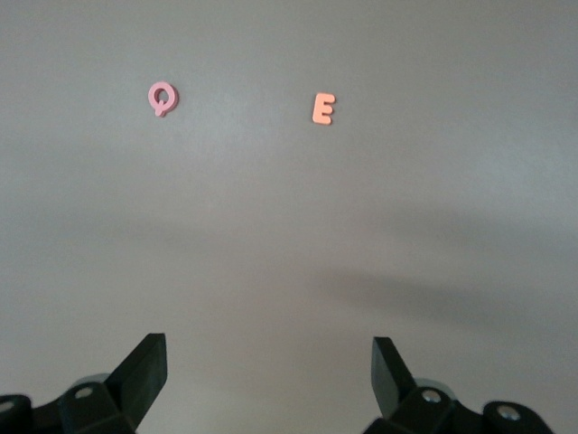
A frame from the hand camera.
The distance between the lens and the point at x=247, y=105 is 16 in.
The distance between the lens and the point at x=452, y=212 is 16 in.
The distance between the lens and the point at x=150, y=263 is 18 in.
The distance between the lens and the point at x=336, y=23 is 15 in.
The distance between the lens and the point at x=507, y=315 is 16 in.
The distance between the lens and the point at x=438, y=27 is 15 in.
